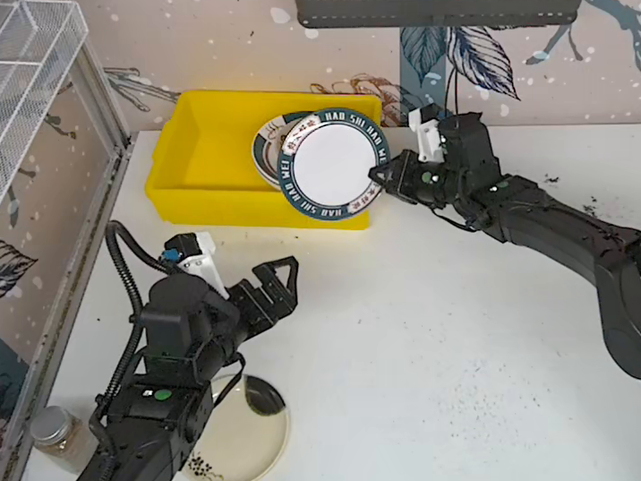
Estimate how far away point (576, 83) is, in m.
1.23
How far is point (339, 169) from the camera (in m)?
1.03
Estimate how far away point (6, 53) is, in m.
0.91
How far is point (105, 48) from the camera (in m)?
1.15
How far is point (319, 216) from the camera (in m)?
1.00
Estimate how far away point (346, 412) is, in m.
0.90
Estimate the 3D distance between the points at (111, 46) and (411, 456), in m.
0.84
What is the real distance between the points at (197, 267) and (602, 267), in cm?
45.2
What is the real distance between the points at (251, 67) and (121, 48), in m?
0.22
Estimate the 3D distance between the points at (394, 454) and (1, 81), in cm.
72.7
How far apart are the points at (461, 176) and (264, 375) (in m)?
0.40
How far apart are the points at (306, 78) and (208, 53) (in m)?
0.18
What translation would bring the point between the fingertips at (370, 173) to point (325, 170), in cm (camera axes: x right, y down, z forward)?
-7.2, -0.5, 2.4
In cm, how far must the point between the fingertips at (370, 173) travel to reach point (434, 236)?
15.5
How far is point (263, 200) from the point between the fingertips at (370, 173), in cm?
19.2
